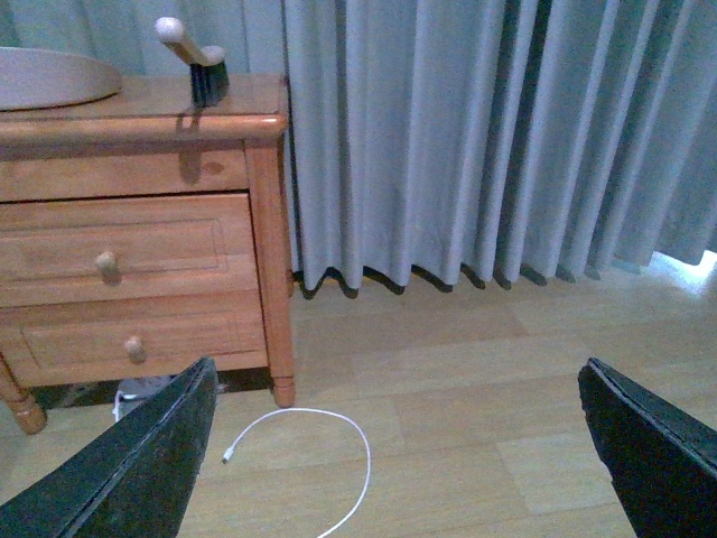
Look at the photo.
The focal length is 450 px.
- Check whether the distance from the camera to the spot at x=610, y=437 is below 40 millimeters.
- no
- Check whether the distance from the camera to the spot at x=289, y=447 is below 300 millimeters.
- no
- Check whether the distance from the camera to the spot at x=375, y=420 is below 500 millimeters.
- no
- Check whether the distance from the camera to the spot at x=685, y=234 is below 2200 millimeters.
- yes
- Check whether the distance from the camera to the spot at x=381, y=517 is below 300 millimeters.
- no
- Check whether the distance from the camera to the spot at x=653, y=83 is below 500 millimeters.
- no
